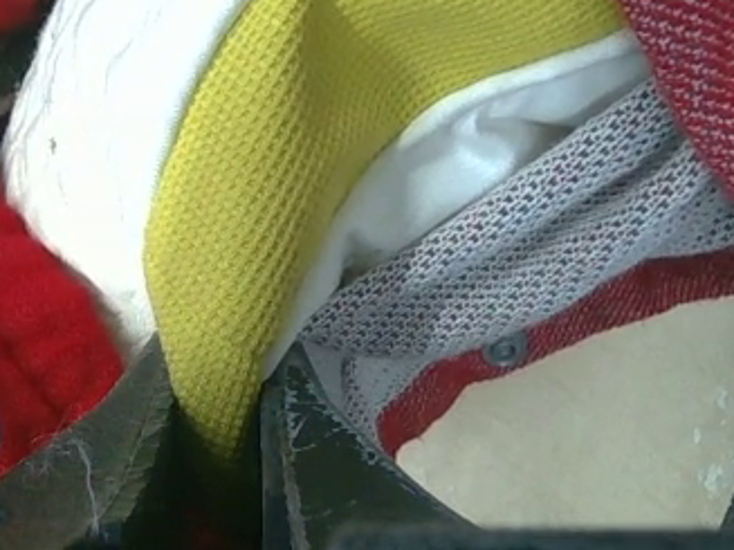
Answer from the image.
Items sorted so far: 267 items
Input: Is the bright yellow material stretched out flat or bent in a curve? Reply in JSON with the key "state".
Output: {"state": "bent in a curve"}
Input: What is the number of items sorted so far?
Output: 267 items
Input: Tell me how far into the scene the spot at pixel (12, 333) sits, measured from the camera. Give it in millimeters. No need to be exact.
Output: 136 mm
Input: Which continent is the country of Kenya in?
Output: Kenya is in Africa.
Input: Estimate the camera's range to the spot at pixel (315, 61). Give it in millimeters. No need to be exact.
Output: 107 mm
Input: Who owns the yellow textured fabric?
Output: The photo can't tell.
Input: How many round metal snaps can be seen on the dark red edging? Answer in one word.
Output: One
Input: how far is the spot at pixel (676, 335) from the spot at (142, 61) in real life
Give it in millimeters. No need to be exact.
Output: 367 mm
Input: In terms of distance to the camera, which is greater: the spot at pixel (524, 266) or the spot at pixel (299, 429)?
Output: the spot at pixel (524, 266)
